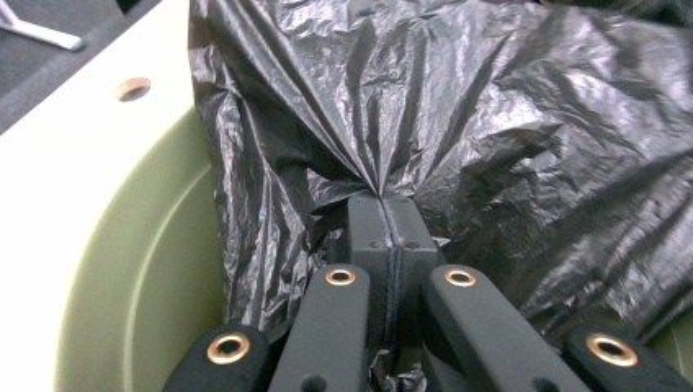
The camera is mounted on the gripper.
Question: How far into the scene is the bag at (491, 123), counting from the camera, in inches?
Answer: About 5.0 inches.

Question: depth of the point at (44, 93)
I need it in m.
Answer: About 1.378 meters from the camera.

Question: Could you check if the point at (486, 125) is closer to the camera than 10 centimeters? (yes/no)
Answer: No

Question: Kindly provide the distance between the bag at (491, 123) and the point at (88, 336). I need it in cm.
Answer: That's roughly 15.1 centimeters.

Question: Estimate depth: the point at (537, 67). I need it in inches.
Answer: That's 5.7 inches.

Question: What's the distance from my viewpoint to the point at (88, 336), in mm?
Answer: Its depth is about 110 millimeters.

